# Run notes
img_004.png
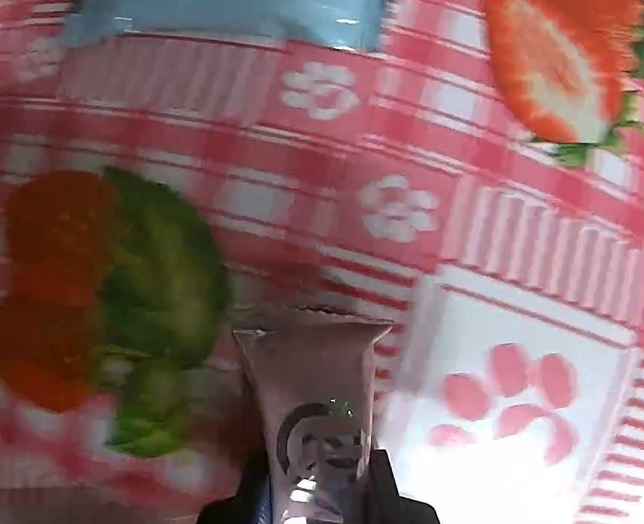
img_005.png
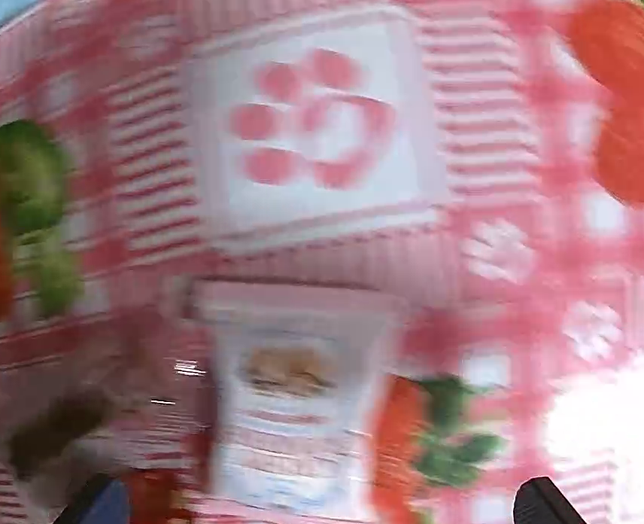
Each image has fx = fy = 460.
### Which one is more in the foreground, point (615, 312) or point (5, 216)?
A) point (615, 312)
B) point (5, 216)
A

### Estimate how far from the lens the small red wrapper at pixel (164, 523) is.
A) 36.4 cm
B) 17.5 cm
B

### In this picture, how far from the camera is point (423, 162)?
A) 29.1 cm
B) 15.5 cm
B

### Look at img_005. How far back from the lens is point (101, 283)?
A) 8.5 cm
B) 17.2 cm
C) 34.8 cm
B

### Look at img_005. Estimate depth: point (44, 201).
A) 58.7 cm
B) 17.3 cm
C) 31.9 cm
B

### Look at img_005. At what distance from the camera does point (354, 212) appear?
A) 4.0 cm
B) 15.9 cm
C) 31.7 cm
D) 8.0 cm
B

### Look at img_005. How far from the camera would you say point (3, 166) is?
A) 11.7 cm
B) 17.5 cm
B

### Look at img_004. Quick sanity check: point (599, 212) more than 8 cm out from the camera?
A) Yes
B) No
A

